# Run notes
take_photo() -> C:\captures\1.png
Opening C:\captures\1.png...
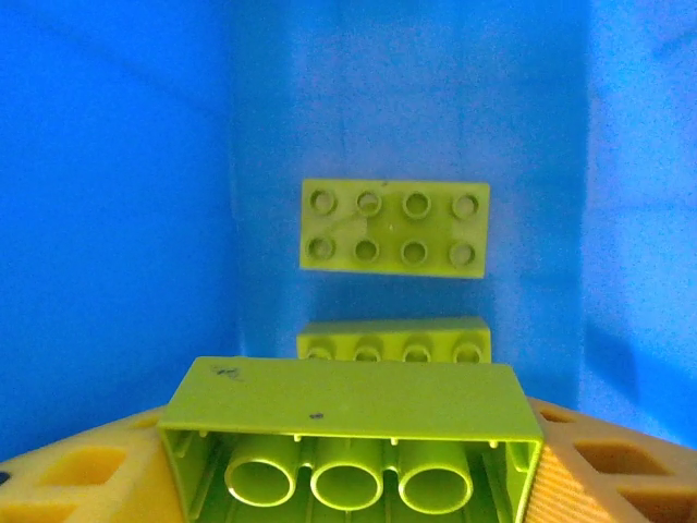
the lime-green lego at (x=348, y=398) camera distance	8 cm
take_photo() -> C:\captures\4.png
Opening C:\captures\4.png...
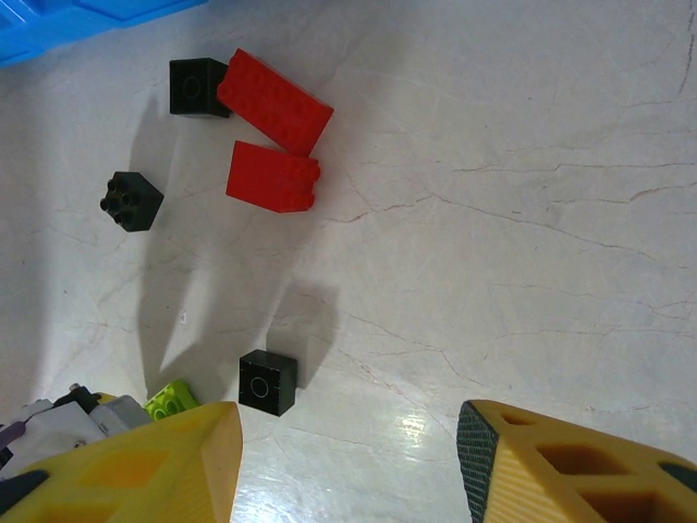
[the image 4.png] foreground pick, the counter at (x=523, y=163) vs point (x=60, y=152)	the counter at (x=523, y=163)
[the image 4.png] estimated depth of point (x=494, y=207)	22 cm
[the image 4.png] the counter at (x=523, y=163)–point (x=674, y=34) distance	8 cm
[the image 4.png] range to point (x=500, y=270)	22 cm
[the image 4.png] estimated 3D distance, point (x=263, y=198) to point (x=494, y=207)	12 cm
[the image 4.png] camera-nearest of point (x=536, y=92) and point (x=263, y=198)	point (x=536, y=92)
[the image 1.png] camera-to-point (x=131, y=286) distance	10 cm
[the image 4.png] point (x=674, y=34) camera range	18 cm
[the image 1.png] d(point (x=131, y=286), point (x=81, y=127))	4 cm
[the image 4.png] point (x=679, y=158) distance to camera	18 cm
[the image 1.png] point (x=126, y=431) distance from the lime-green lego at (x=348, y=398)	4 cm
